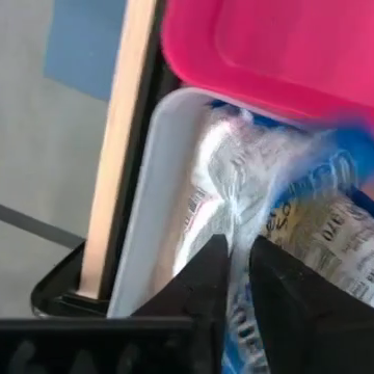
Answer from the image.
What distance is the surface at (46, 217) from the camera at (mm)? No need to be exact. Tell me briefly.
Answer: Close to 1321 mm.
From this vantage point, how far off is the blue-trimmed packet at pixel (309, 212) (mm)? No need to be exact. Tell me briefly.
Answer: It's roughly 121 mm from the lens.
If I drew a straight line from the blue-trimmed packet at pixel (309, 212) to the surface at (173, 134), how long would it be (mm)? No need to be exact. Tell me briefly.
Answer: Roughly 71 mm.
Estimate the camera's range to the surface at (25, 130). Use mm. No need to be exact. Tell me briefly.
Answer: 1211 mm.
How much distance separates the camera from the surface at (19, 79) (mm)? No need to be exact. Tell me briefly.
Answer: It's roughly 1150 mm from the lens.
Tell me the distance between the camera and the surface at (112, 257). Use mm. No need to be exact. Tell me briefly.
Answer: The camera is 242 mm from the surface at (112, 257).
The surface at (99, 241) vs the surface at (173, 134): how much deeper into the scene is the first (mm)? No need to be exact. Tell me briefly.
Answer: Looks like 91 mm.
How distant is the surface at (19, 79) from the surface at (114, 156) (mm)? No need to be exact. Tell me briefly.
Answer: roughly 1110 mm
